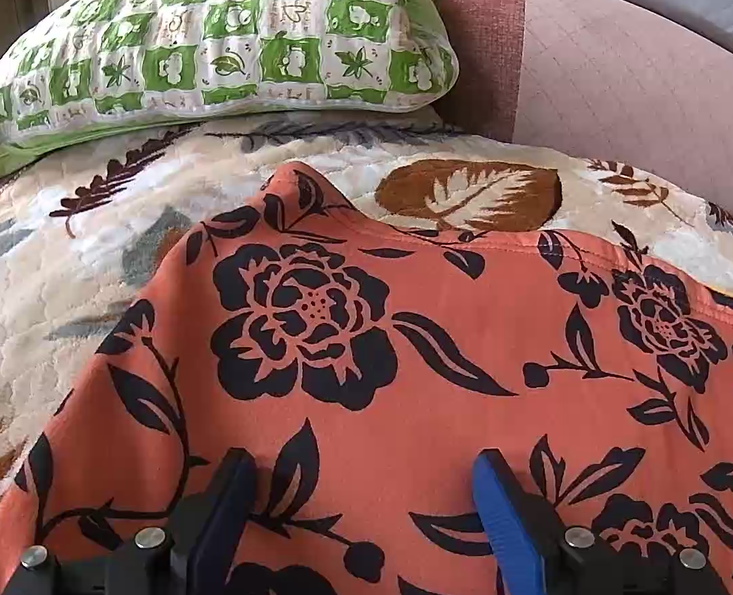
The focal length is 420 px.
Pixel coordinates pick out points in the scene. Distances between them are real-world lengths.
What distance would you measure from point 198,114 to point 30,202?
0.571 ft

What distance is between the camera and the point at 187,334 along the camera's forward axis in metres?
0.14

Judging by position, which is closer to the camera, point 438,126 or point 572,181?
point 572,181

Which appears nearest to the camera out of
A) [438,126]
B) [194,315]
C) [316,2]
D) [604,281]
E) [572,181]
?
[194,315]

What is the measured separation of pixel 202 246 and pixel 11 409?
0.12 m

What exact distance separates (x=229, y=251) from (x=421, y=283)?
8.1cm

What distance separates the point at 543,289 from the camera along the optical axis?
6.82 inches

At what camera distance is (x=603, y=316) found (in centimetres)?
16.6

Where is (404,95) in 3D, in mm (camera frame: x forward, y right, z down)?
(305, 30, -162)

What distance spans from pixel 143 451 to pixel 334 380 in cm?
6.6

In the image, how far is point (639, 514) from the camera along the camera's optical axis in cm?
10.0

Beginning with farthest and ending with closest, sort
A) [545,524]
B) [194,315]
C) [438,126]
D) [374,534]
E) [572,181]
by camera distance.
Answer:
[438,126], [572,181], [194,315], [374,534], [545,524]

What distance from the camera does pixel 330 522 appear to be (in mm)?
101

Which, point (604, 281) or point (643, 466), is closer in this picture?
point (643, 466)

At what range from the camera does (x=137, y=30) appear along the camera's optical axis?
25.3 centimetres

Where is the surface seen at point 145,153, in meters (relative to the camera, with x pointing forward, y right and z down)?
(0.311, -0.189, -0.131)

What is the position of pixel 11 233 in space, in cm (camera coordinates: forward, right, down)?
(24.7, -28.8, -6.5)

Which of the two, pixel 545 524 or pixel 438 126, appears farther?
pixel 438 126

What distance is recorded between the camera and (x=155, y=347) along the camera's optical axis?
0.418ft

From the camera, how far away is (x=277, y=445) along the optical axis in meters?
0.12

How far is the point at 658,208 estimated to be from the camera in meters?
0.30

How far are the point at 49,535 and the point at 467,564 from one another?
115 millimetres

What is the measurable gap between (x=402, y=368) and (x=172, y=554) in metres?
0.09
